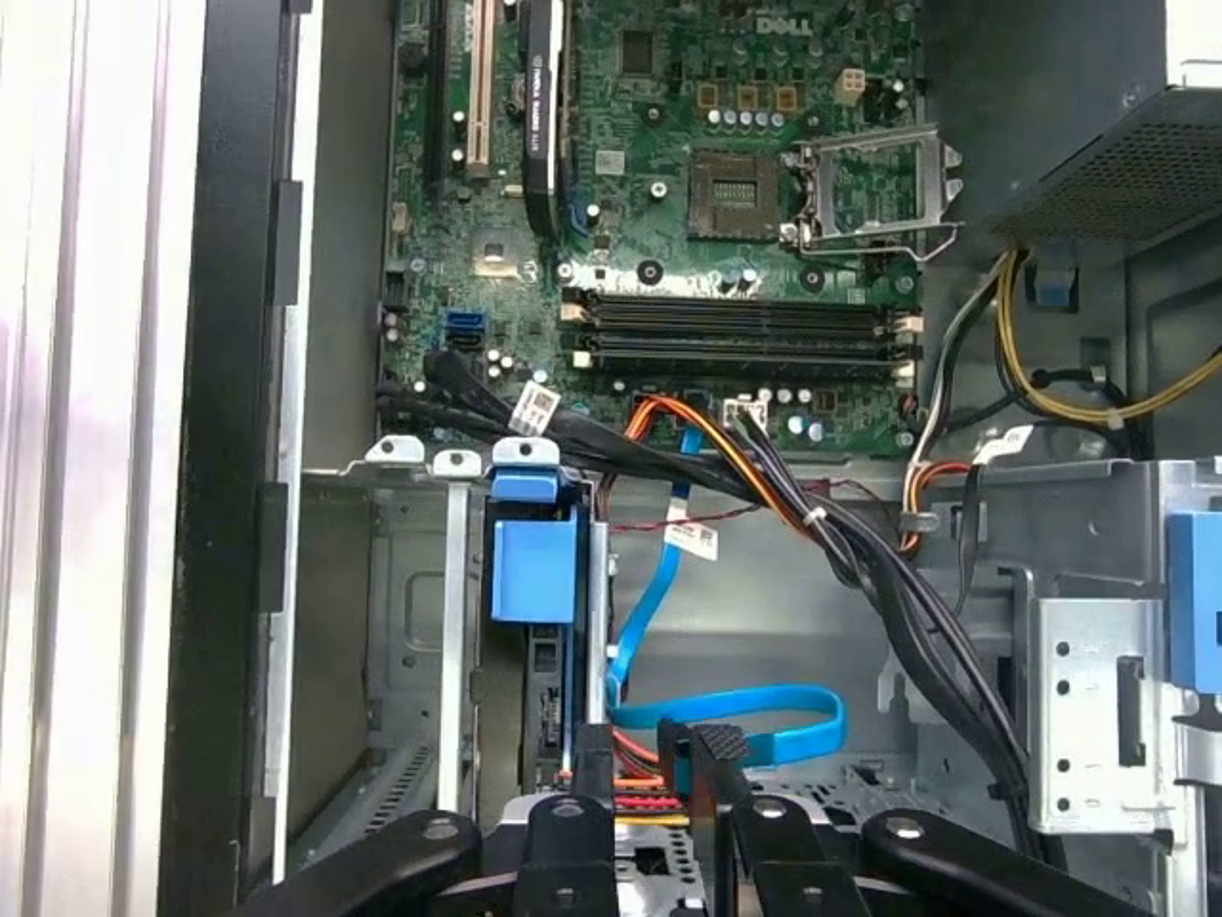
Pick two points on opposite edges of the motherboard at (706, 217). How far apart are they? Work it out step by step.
Physical size ≈ 23.9 cm
Edges: (390, 199), (926, 231)
Apparent size = √((926 - 390)² + (231 - 199)²) = 537 px
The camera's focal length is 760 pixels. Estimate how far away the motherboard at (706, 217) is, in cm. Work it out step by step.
Distance = focal length · physical size / apparent size = 760 · 23.9 / 537 = 33.8 cm
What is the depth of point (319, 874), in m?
0.096
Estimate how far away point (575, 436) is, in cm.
27.4
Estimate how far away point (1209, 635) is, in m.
0.189
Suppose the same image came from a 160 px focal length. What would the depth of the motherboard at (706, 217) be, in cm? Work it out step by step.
Distance = focal length · physical size / apparent size = 160 · 23.9 / 537 = 7.1 cm
